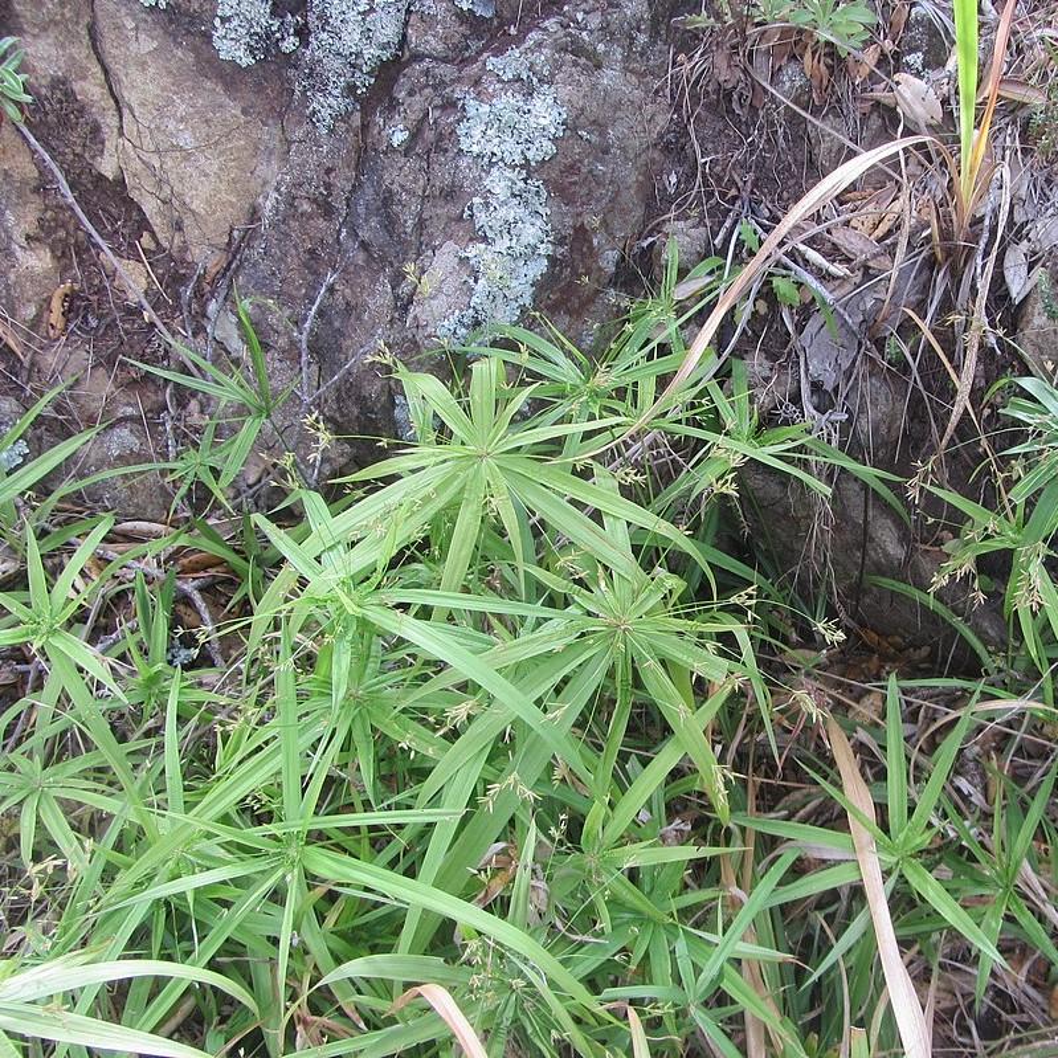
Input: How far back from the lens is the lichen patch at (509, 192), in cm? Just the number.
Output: 98.0
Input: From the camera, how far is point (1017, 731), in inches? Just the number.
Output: 35.4
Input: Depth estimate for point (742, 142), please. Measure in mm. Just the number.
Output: 997
